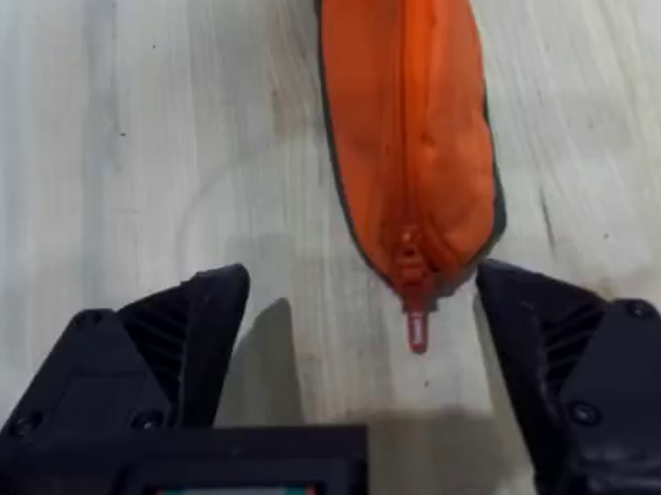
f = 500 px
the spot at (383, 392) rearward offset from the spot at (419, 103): 7 centimeters
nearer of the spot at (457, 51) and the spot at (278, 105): the spot at (457, 51)
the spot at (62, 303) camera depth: 28 centimeters
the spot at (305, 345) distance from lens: 26 centimeters
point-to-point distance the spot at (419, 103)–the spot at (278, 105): 13 centimeters
